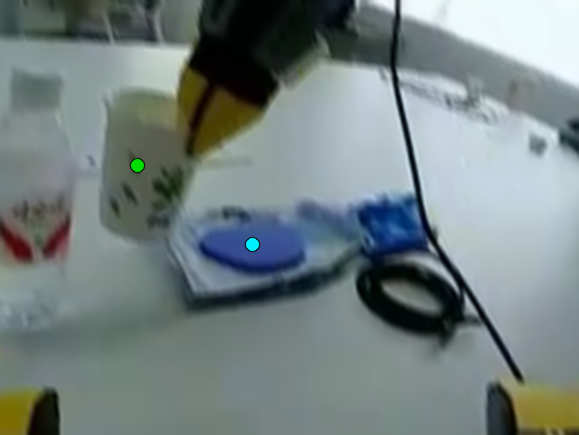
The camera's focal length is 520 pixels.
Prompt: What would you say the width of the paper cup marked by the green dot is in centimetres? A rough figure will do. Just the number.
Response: 6

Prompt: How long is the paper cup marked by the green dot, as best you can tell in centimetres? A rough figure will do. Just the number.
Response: 10

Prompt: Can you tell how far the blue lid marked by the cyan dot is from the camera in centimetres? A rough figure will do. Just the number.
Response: 49

